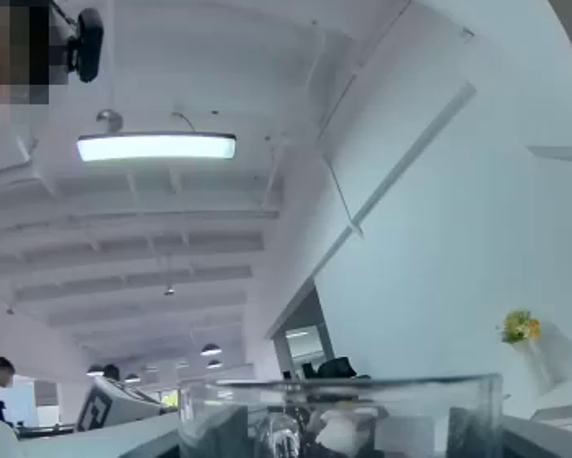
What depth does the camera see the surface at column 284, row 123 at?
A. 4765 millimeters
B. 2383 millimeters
B.
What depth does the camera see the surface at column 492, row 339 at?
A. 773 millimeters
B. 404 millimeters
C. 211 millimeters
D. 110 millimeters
A.
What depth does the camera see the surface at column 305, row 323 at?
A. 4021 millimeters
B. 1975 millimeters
A.
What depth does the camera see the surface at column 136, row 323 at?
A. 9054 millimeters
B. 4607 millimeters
B.
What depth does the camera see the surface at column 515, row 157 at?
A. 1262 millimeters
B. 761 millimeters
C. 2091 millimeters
B.
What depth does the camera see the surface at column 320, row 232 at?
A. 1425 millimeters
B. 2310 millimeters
B.
